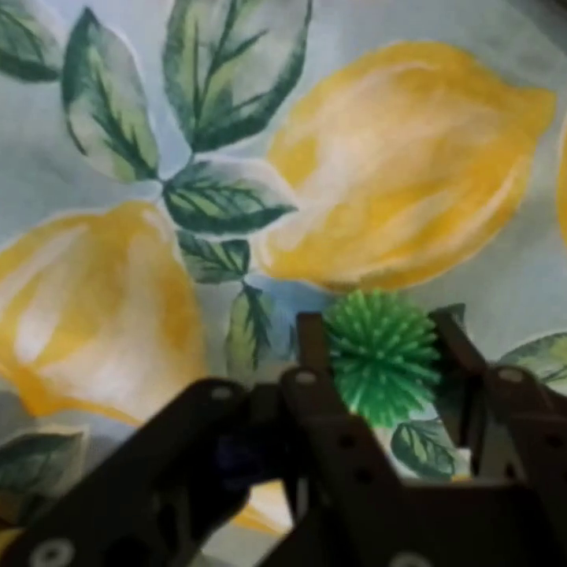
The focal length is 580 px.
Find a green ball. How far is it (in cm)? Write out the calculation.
Position in the image: (381, 358)
Endpoints: (371, 291), (397, 426)
Size in pixels = sqrt((397 - 371)^2 + (426 - 291)^2) = 137 px
True size ≈ 3.8 cm
Distance = focal length * true size / size in pixels = 580 * 3.8 / 137 = 16.1 cm
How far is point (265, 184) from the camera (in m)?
0.162
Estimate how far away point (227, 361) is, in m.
0.174
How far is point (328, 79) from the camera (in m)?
0.151
